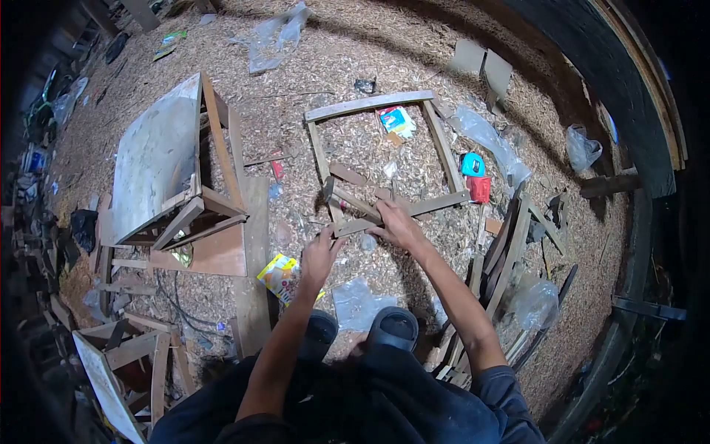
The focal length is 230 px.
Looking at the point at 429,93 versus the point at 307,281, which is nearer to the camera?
the point at 307,281

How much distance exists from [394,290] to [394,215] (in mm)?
213

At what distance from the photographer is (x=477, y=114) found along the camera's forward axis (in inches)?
22.74

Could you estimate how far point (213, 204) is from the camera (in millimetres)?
385

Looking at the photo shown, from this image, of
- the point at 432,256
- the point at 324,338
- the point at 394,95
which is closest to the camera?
the point at 432,256

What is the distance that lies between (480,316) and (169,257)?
0.752 meters

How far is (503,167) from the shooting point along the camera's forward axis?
1.875ft

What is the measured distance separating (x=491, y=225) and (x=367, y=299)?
0.411 meters

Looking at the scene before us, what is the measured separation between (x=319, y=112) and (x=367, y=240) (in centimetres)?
33.4

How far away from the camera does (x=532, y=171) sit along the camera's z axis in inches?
23.44

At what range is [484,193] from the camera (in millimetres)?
542

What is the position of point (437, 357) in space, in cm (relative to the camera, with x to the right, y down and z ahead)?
(25.3, 38.6, 53.6)

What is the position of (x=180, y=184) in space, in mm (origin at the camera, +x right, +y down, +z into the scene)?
(-284, -64, 302)

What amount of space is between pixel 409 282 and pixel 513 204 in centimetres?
40.5

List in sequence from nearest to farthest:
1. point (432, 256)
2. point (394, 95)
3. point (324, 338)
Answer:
1. point (432, 256)
2. point (324, 338)
3. point (394, 95)

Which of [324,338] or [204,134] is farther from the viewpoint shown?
[204,134]

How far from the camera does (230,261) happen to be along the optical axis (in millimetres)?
486

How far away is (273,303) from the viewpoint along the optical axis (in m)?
0.545

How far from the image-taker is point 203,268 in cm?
49.5

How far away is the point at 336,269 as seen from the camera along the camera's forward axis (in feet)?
1.838

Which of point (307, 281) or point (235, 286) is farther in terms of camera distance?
point (235, 286)

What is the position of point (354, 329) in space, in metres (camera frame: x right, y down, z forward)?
(0.012, 0.276, 0.542)

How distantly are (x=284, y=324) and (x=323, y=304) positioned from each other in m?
0.204
